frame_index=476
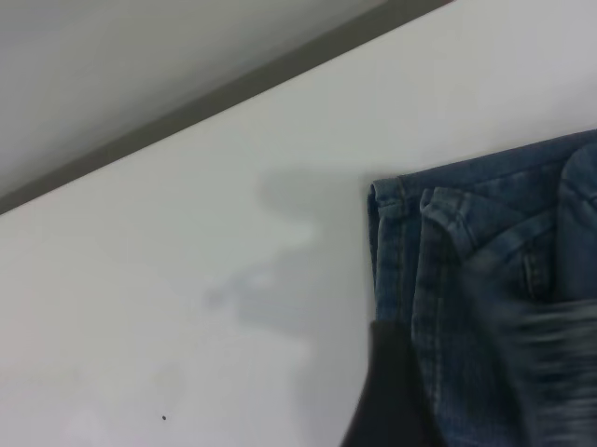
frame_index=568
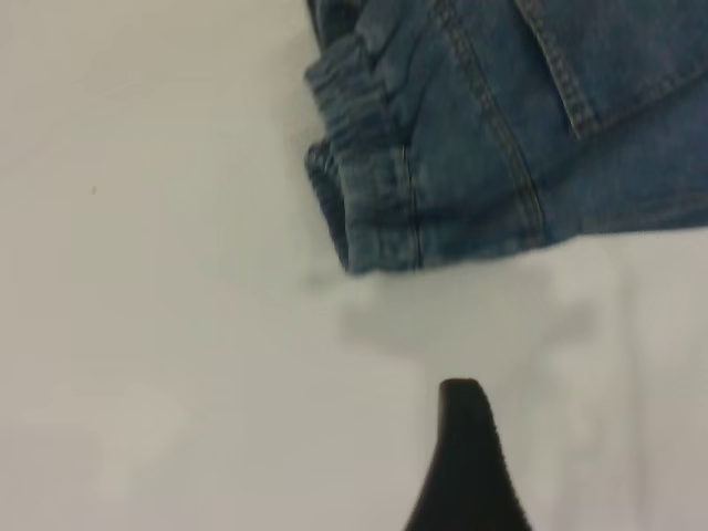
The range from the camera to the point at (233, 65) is 422 millimetres.
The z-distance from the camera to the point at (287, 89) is 419 millimetres.
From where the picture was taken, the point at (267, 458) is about 416 millimetres away.
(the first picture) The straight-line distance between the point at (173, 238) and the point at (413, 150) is 155 millimetres.
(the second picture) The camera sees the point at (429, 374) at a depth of 409 millimetres.
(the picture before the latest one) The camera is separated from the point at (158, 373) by 336 millimetres.
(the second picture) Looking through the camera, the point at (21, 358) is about 425 millimetres away.
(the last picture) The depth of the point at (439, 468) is 96 millimetres.
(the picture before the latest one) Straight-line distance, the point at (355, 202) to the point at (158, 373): 154 millimetres.
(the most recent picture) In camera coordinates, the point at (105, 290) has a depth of 418 millimetres.
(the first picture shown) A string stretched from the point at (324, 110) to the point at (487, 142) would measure 100 millimetres.
